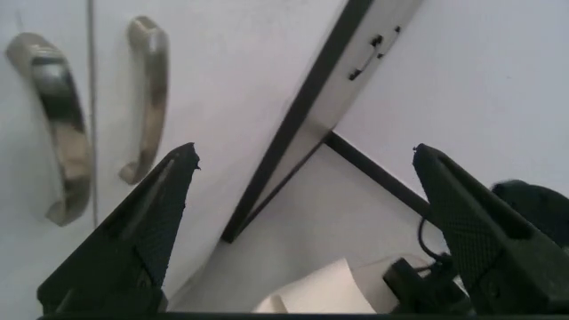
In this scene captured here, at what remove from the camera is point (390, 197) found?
4.297 ft

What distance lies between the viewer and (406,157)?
1137 mm

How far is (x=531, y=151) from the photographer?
936 mm

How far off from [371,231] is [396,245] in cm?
12.4

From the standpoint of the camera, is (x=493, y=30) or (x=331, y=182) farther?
(x=331, y=182)

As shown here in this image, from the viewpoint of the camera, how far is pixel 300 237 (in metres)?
0.971

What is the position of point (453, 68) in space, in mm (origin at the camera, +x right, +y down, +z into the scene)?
(552, -301, 925)

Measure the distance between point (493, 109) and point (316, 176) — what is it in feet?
2.118

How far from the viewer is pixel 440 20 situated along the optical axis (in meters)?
0.881

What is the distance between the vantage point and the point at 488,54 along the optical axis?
867mm

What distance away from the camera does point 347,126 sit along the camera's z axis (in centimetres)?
119.4

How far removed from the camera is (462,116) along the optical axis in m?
0.978

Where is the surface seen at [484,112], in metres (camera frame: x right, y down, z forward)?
(0.665, -0.164, 0.943)

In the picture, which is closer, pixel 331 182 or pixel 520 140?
pixel 520 140

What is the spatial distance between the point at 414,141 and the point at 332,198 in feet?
1.243

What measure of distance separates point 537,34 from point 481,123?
28.1 centimetres

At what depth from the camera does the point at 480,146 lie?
3.264 ft

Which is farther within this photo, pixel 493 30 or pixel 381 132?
pixel 381 132

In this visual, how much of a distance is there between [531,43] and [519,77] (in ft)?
0.317

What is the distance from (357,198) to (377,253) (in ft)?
0.786

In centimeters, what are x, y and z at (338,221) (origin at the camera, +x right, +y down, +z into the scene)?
(21.0, 22.2, 109.0)
